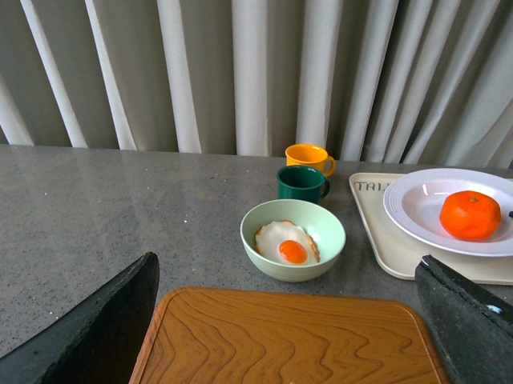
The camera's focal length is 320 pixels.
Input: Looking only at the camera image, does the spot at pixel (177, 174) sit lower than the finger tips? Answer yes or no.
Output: No.
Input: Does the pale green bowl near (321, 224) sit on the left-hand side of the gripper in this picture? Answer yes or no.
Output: no
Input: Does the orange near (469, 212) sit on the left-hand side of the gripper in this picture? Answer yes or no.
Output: no
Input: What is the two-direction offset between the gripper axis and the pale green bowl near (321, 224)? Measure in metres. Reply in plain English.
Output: In the end effector's frame, pointing the fingers straight at the pale green bowl near (321, 224) calls for a shift of 0.082 m right and 0.184 m down.
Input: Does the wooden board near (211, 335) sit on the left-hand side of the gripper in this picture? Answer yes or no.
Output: yes
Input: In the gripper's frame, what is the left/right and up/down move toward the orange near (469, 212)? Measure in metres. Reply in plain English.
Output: The alignment correction needed for the orange near (469, 212) in the tool frame is 0.284 m right and 0.167 m down.
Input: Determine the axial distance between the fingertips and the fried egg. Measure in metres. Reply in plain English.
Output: In the pointing direction, the distance still to close between the jaws and the fried egg is 0.255 m.
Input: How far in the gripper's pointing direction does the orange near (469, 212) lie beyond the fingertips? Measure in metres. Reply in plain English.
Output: The gripper's remaining advance to be level with the orange near (469, 212) is 0.289 m.
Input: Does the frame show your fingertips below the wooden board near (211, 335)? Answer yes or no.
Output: No.
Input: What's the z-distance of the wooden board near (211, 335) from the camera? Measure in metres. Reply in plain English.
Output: The distance from the camera to the wooden board near (211, 335) comes out to 0.321 m.
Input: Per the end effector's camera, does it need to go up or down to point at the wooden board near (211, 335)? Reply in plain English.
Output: For pointing at the wooden board near (211, 335), the required shift in the wrist image is down.
